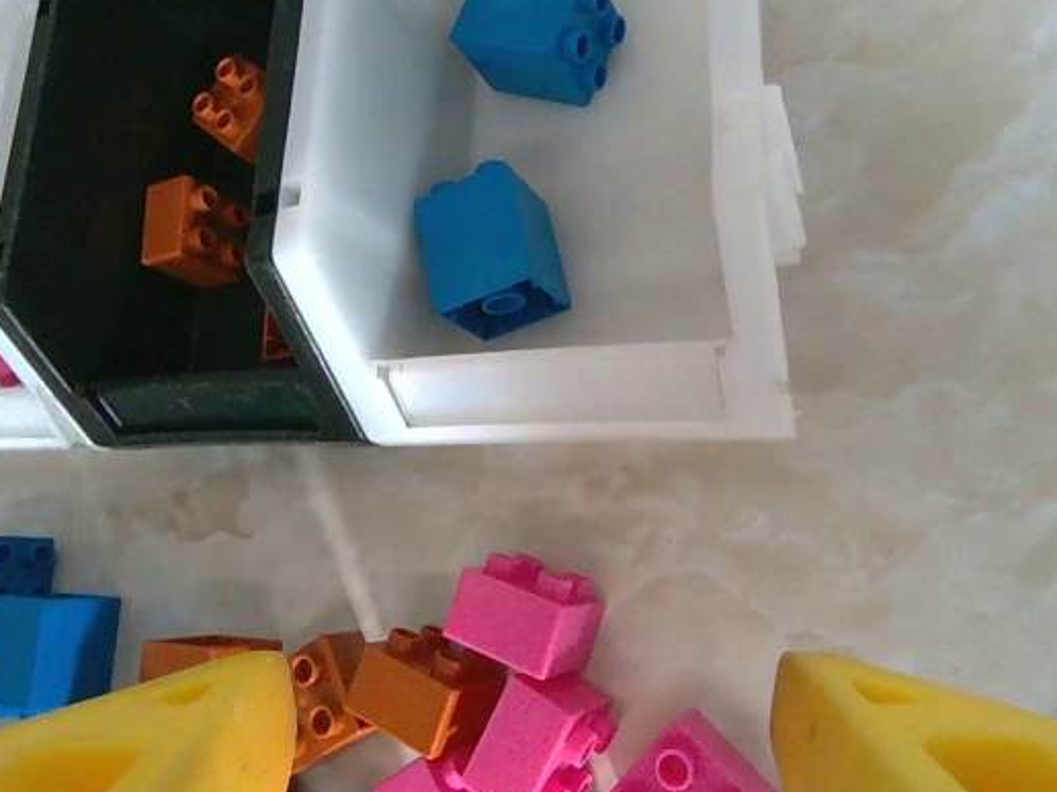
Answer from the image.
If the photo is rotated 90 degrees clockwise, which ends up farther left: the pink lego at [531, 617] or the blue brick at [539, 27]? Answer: The pink lego
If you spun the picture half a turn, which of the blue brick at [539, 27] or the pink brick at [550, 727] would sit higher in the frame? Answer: The pink brick
